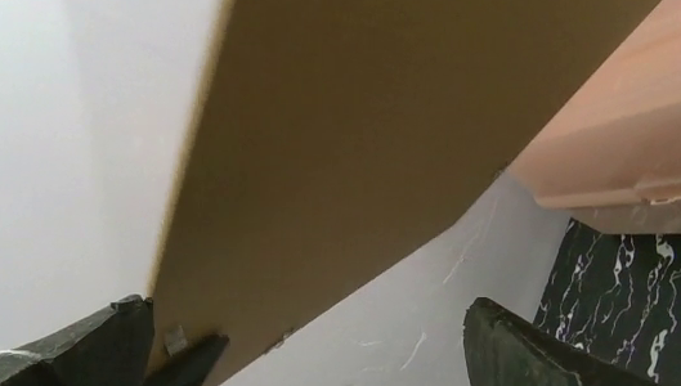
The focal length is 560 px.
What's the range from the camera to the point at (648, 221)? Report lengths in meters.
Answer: Somewhere near 0.629 m.
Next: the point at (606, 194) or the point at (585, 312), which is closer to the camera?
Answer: Pretty sure it's the point at (606, 194).
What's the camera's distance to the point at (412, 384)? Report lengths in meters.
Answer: The camera is 0.712 m from the point at (412, 384).
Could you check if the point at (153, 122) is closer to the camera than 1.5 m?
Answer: Yes
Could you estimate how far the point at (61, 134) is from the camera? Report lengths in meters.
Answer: The point at (61, 134) sits about 0.620 m away.
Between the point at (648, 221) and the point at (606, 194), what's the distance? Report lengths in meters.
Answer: Close to 0.072 m.
